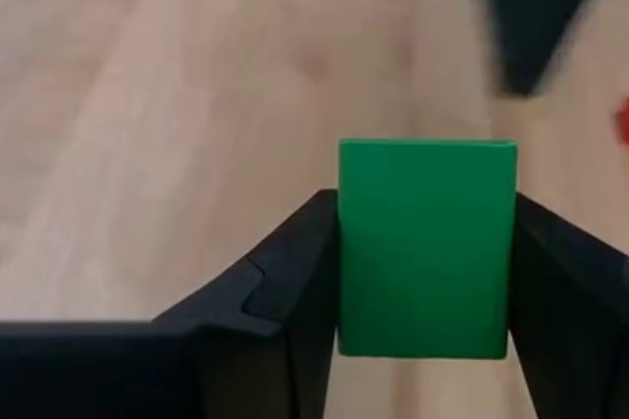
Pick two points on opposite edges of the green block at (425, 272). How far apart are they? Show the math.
Actual span: about 3.8 cm
Endpoints: (424, 357), (427, 140)
Span in pixels = sqrt((427 - 424)^2 + (357 - 140)^2) = 217 px
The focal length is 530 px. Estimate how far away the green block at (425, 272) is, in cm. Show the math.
Distance = focal length * actual span / span in pixels = 530 * 3.8 / 217 = 9.3 cm
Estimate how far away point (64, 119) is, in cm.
20.2
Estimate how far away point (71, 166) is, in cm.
19.3
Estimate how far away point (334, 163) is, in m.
0.239
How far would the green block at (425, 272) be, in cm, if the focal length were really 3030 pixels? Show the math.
Distance = focal length * actual span / span in pixels = 3030 * 3.8 / 217 = 53.1 cm
